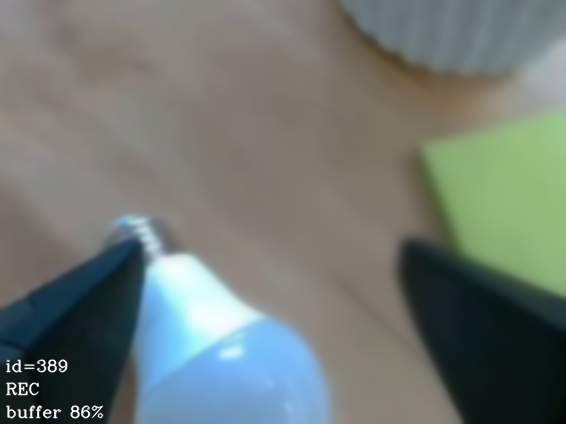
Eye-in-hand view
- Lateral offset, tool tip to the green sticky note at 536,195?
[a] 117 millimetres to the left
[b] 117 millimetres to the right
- b
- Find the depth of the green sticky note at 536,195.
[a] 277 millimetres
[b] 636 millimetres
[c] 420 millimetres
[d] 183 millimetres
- d
